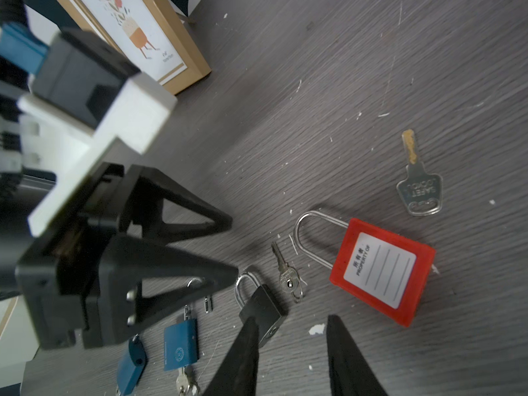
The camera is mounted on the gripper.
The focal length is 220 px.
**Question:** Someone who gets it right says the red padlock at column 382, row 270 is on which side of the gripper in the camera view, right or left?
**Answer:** Right

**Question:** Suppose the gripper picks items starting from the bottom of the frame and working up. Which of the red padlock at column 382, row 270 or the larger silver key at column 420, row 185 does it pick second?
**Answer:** The larger silver key

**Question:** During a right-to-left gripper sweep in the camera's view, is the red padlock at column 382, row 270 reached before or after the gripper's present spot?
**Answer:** Before

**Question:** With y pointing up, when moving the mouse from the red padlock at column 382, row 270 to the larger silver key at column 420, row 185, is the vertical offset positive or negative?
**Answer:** Positive

